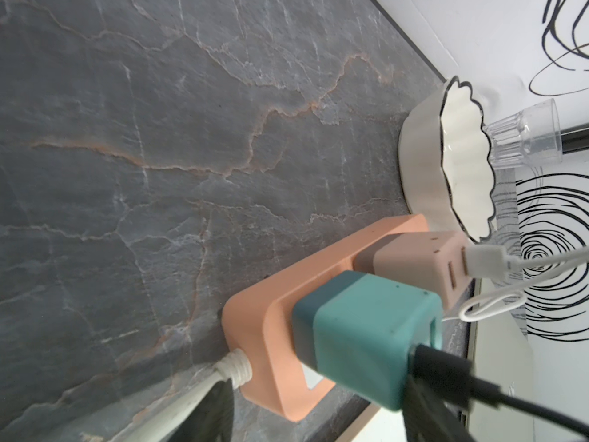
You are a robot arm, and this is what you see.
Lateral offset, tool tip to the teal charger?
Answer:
Right by 0.017 m.
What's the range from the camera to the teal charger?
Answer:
0.102 m.
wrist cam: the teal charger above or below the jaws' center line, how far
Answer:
Up by 0.014 m.
